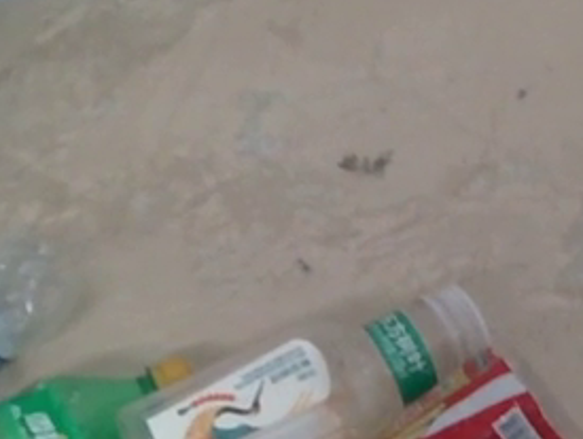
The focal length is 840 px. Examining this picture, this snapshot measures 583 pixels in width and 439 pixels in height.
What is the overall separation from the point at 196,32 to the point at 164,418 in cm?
32.9

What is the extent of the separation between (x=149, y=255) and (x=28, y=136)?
15.2 centimetres

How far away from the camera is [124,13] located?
0.632 meters

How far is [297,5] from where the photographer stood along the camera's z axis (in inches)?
22.98

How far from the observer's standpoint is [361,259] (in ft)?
1.461

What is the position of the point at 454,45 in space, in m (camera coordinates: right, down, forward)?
(0.102, -0.108, 0.520)

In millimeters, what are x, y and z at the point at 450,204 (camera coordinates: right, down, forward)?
(87, -8, 450)

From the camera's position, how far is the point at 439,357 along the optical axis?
1.181 ft

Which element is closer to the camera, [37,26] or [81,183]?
[81,183]

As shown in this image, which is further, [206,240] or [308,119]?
[308,119]

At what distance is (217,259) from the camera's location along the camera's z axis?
0.473 m

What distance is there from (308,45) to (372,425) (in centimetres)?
29.1

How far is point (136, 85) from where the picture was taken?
57.9 cm

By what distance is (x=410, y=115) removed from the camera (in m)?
0.495

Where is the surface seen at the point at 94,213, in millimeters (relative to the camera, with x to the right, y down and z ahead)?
(-119, -3, 521)

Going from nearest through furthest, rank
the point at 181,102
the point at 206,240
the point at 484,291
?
1. the point at 484,291
2. the point at 206,240
3. the point at 181,102

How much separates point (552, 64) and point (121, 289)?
0.282 m

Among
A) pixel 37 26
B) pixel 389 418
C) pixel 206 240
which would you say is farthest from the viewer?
pixel 37 26

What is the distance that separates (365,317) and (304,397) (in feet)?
0.298

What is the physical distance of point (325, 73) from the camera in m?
0.536

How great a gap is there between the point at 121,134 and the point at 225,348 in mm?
186

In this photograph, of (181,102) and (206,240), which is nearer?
(206,240)

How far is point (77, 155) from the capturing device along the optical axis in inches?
21.85
